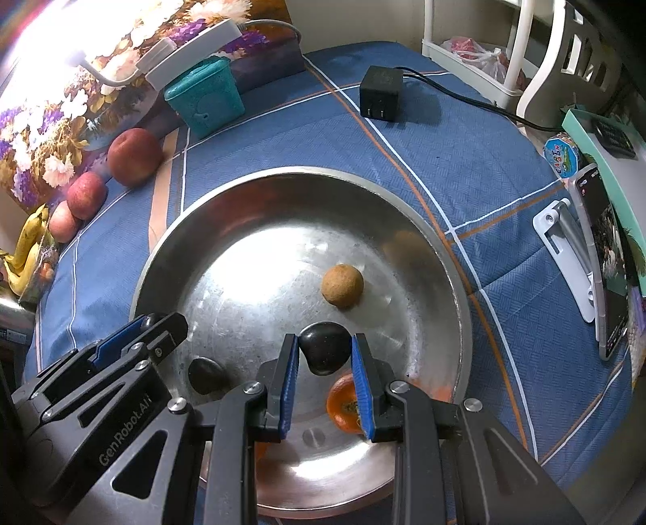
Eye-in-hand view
If the steel bowl at (456, 282) were picked up and set down at the brown fruit at (342, 284), it would have traveled across the image to the left.
Shifting the steel bowl at (456, 282) onto where the orange at (343, 408) is means going, along the camera's axes, 0.062 meters to the left, 0.064 meters down and 0.007 meters back.
Toward the brown fruit at (342, 284), the orange at (343, 408) must move in the image in this vertical direction: up.
